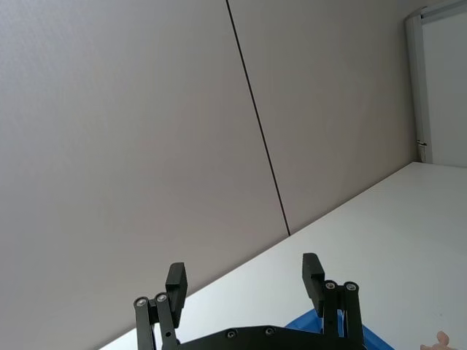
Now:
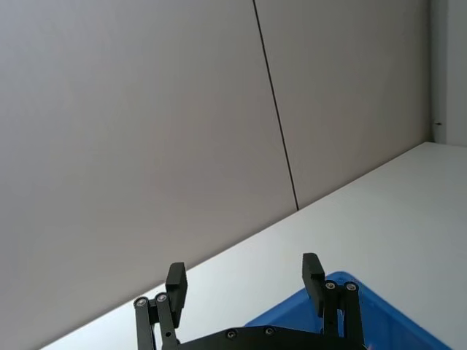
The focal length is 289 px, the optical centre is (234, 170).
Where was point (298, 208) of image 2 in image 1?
[289, 234]
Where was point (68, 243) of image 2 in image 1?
[57, 278]
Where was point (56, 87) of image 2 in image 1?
[46, 123]
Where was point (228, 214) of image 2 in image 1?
[219, 241]
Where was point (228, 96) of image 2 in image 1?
[216, 126]
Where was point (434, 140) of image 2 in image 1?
[421, 160]
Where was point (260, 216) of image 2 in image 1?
[251, 242]
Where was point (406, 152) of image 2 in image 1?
[394, 173]
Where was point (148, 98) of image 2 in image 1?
[136, 130]
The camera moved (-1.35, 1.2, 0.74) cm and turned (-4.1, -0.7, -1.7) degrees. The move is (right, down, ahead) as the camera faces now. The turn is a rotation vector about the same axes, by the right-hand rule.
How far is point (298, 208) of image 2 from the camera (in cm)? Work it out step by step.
Match in image 1: (289, 234)
Lens distortion: small
Without the rotation = (289, 234) rotated by (4.1, 0.7, 1.7) degrees = (290, 214)
Disparity in x = 290 - 298 = -8 px, too small to triangulate
Depth by eye ~ 61.2 cm
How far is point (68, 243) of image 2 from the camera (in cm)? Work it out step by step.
Match in image 1: (57, 278)
Lens distortion: small
Without the rotation = (57, 278) rotated by (4.1, 0.7, 1.7) degrees = (63, 249)
Disparity in y = 249 - 243 = 6 px, too small to triangulate
Depth by eye ~ 42.2 cm
